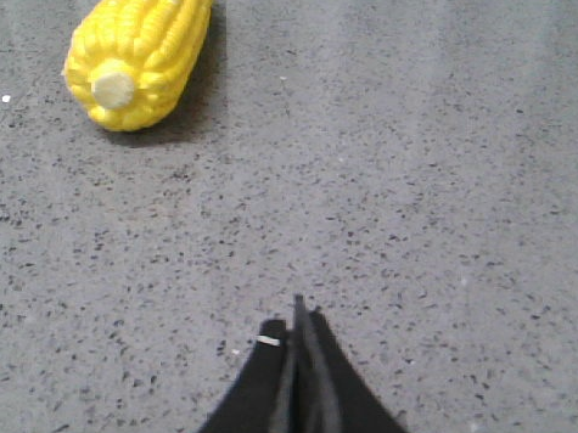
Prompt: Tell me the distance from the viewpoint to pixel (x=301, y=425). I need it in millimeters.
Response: That's 94mm.

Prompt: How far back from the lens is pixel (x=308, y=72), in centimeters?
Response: Estimated at 31.8cm.

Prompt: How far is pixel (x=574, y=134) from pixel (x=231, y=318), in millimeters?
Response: I get 191mm.

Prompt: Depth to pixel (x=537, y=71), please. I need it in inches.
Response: Close to 13.1in.

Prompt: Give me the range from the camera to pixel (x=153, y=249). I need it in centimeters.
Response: Looks like 20.2cm.

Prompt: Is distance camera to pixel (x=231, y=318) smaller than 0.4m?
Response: yes

